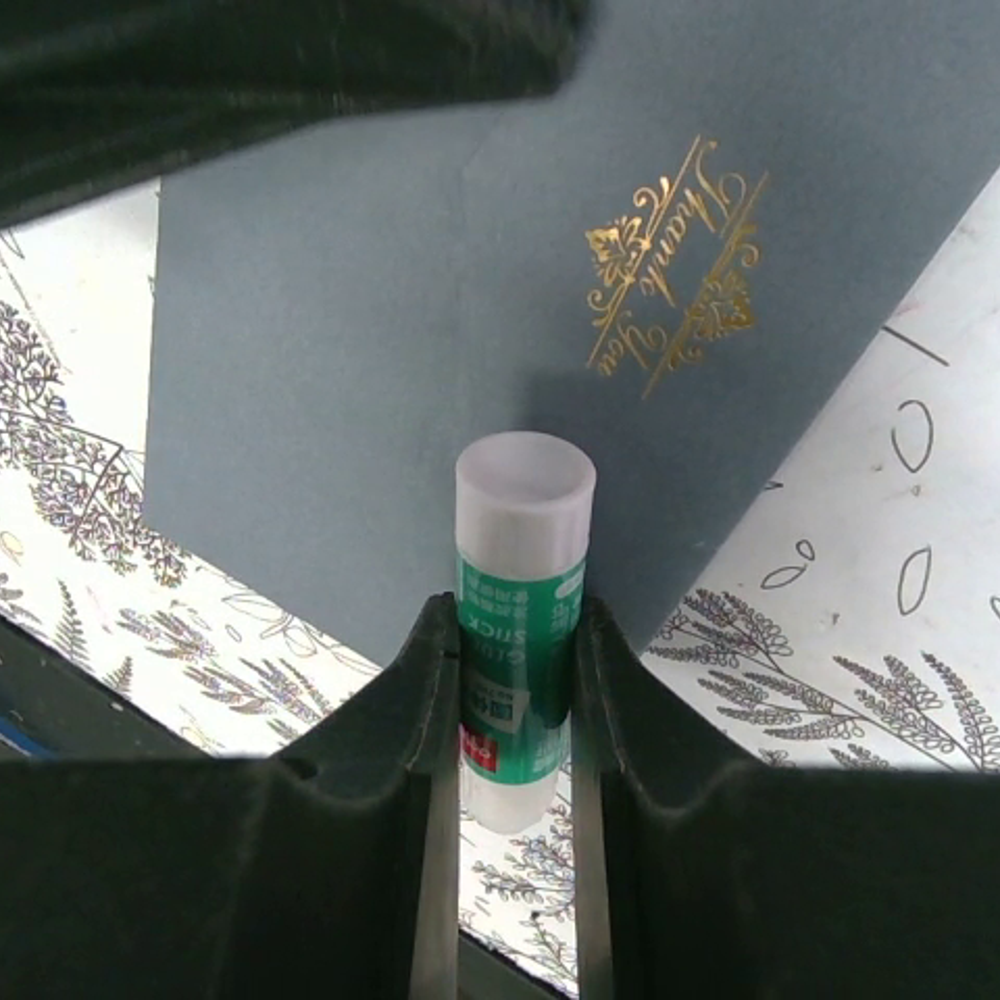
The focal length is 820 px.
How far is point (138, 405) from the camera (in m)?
0.168
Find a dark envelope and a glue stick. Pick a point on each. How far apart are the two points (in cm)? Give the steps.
Dark envelope: pixel (642, 265), depth ≈ 11.2 cm
Glue stick: pixel (521, 480), depth ≈ 11.0 cm
Offset in the image plane ≈ 3.4 cm
Depth offset = 11.2 - 11.0 = 0.2 cm
Distance = √(offset in the image plane² + depth offset²) = √(3.4² + 0.2²) = 3.4 cm
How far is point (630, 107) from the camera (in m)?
0.102
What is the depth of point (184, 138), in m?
0.092
